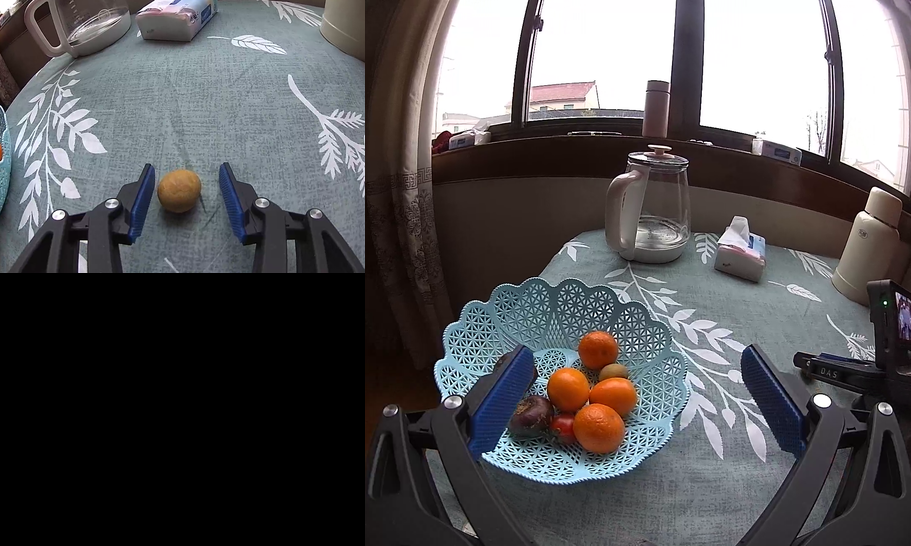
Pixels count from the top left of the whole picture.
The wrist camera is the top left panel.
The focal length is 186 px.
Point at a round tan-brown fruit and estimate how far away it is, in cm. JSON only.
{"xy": [179, 191], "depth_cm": 10.4}
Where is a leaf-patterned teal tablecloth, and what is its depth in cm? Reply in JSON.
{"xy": [219, 103], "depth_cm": 16.4}
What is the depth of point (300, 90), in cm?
15.4
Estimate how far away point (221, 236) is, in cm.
10.0
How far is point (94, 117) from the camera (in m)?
0.18
